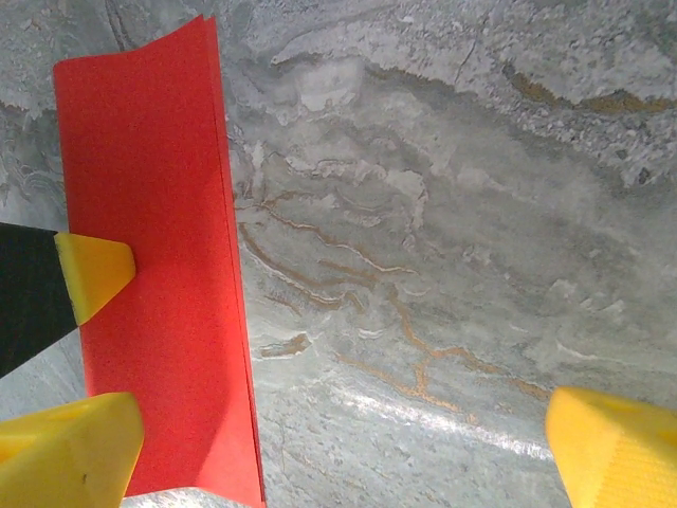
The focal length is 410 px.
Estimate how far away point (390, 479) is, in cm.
13.2
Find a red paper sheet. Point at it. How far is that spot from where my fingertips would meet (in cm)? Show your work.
Where the fingertips would meet: at (344, 410), depth ≈ 9.3 cm
Red paper sheet: at (142, 119), depth ≈ 18.6 cm
Ahead = object depth − fingertip depth = 18.6 − 9.3 = 9.3 cm
Right of the fingertips ≈ -9.0 cm
Down from the fingertips ≈ -9.7 cm
Distance = √(ahead² + right² + down²) = √(9.3² + (-9.0)² + (-9.7)²) = 16.2 cm
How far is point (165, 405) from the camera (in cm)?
18.9
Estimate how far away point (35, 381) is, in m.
0.270
